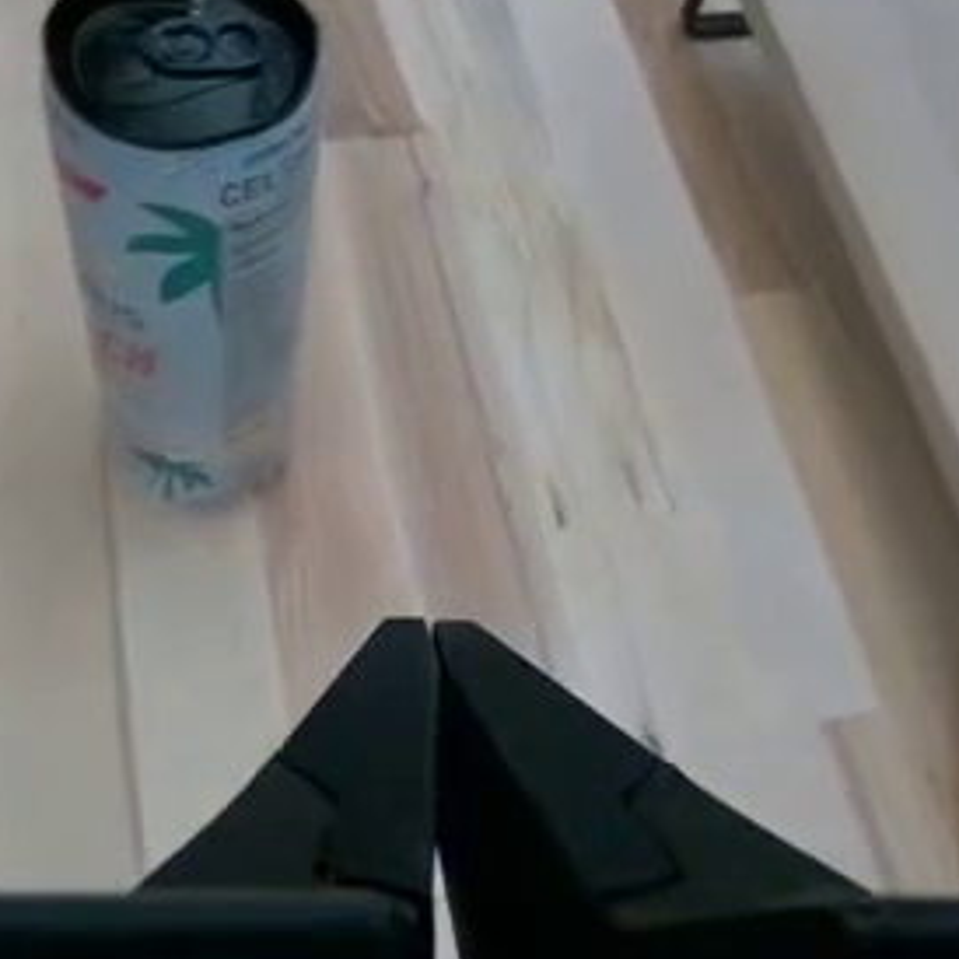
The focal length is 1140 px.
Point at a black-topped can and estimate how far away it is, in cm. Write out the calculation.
Location: (183, 36)
Endpoints: (71, 225), (309, 225)
Size in the image = 309 - 71 = 238 px
Real size ≈ 5.1 cm
Distance = focal length · real size / size in the image = 1140 · 5.1 / 238 = 24.4 cm
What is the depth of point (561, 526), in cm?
35.5
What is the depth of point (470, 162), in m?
0.42
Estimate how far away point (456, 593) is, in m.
0.34
